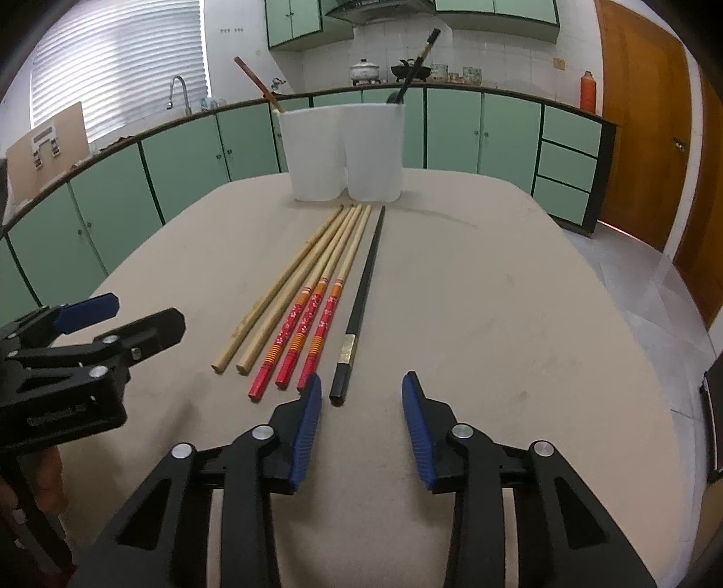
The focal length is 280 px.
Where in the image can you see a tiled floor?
(654,290)

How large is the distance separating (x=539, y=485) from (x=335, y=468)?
3.21 inches

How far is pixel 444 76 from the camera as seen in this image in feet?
4.167

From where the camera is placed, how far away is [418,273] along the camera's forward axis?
0.204 metres

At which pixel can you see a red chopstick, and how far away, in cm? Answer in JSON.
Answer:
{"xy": [258, 83], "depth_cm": 21.9}

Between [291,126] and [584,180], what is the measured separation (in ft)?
5.642

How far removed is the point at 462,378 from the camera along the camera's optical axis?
133mm

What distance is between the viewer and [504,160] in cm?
136.1

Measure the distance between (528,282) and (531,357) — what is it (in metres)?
0.078

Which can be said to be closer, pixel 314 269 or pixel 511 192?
pixel 314 269

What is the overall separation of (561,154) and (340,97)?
5.146 feet

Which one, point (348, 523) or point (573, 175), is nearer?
point (348, 523)

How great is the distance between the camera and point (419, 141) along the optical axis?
62.34 inches

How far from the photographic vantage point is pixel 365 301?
0.600 feet

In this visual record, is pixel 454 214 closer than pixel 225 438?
No

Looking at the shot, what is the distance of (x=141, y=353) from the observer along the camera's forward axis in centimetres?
8.9

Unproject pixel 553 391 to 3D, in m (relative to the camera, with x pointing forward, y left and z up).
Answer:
(0.118, -0.103, -0.045)

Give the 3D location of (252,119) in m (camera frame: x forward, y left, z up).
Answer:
(1.399, 0.713, 1.224)

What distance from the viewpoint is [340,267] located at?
21.6 cm
